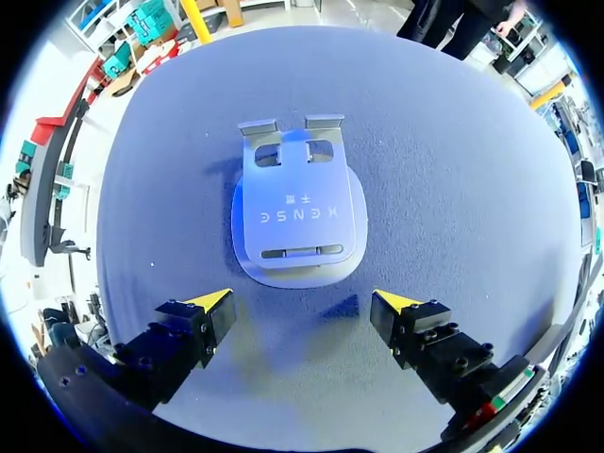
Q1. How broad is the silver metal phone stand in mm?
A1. 84 millimeters.

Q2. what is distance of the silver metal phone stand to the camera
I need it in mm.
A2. 102 millimeters.

